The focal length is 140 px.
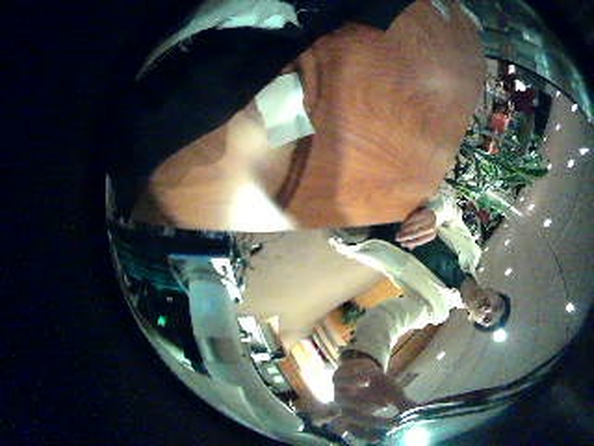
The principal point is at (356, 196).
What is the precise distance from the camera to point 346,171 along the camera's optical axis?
16.0 centimetres

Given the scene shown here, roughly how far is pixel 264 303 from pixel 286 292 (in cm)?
43.1

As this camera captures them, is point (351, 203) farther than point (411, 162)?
No

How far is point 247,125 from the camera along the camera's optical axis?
3.13 inches

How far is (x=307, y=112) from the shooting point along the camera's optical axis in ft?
0.331

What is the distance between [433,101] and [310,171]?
215 mm

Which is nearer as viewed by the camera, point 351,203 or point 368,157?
point 368,157

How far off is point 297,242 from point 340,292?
2363mm

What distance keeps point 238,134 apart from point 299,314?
12.140 feet

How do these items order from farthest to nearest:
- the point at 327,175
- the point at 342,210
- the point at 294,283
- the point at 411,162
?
the point at 294,283 → the point at 411,162 → the point at 342,210 → the point at 327,175

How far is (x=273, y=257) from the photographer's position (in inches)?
46.18

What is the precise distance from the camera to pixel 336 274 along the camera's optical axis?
2132 mm

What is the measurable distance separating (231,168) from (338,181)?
11.0 centimetres

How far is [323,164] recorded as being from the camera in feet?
0.452

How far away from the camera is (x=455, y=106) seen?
0.727 feet

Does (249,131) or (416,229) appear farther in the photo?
(416,229)

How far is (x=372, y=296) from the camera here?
3995mm

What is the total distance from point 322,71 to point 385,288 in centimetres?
542.6

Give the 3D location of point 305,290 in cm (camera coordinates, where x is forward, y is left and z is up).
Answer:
(187.3, 80.9, -149.8)

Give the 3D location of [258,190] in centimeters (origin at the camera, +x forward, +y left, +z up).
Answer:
(11.1, 8.9, 0.5)

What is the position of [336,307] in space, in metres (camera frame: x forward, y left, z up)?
(3.454, 0.579, -3.322)

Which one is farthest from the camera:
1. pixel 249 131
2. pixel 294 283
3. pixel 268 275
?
pixel 294 283

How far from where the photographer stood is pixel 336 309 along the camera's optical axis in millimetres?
3466
